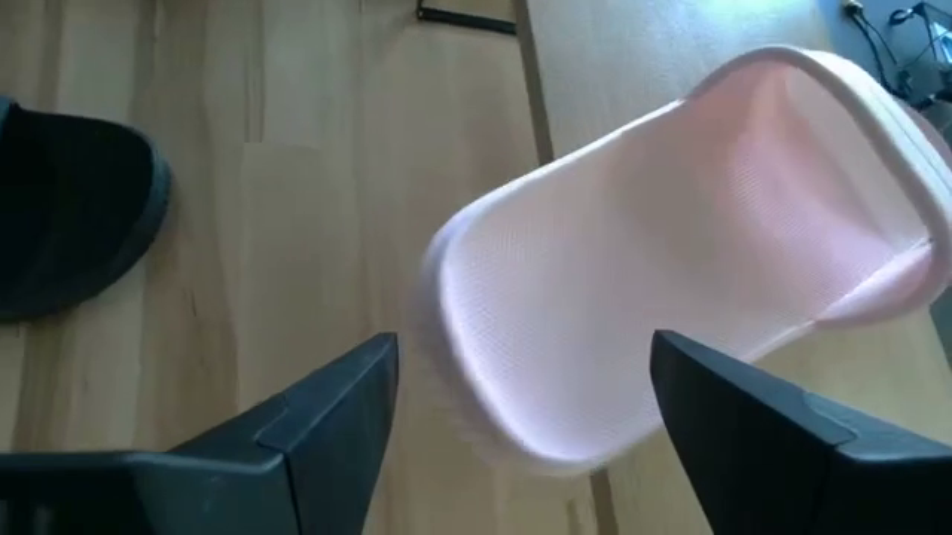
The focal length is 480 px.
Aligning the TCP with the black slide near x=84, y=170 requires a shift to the left.
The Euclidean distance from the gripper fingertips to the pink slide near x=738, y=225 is 114 millimetres.
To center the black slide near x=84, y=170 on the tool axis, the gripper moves 203 millimetres to the left and 20 millimetres up.
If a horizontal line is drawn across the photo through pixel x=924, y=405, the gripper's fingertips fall above it.
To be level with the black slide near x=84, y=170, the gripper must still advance 134 millimetres.
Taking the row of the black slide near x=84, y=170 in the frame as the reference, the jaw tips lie below it.
